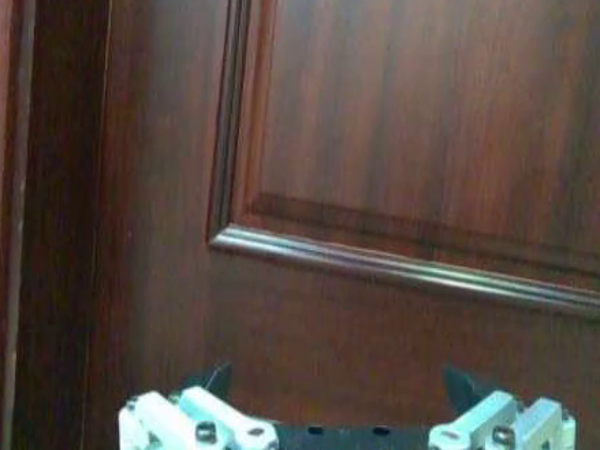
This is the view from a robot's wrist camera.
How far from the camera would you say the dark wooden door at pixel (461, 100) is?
Roughly 40.1 cm
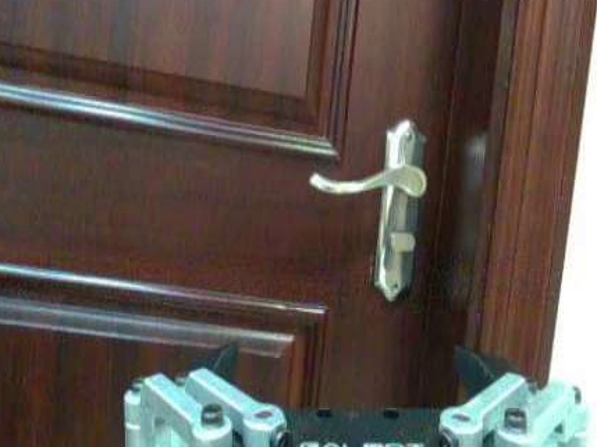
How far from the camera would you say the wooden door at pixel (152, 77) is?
Roughly 47.3 cm
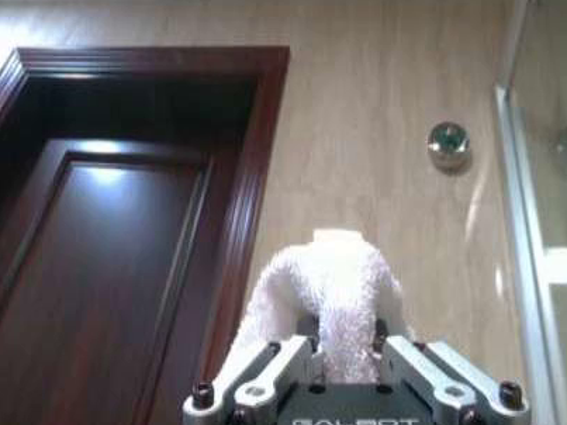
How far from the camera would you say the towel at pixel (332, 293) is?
Roughly 20.9 cm
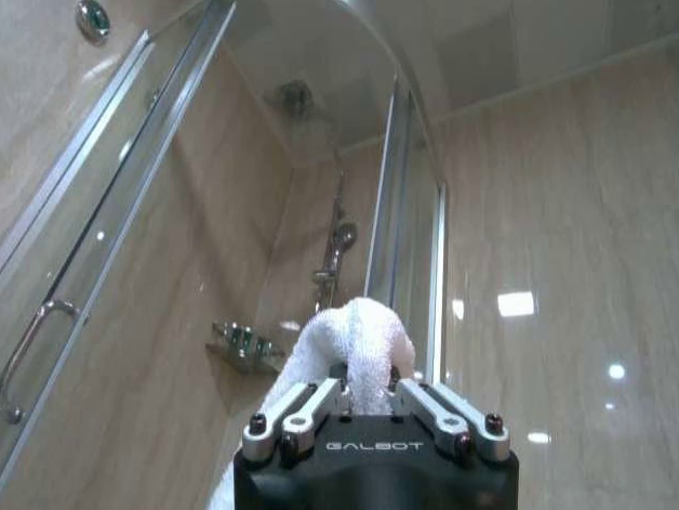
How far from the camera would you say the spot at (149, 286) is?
Roughly 104.2 cm
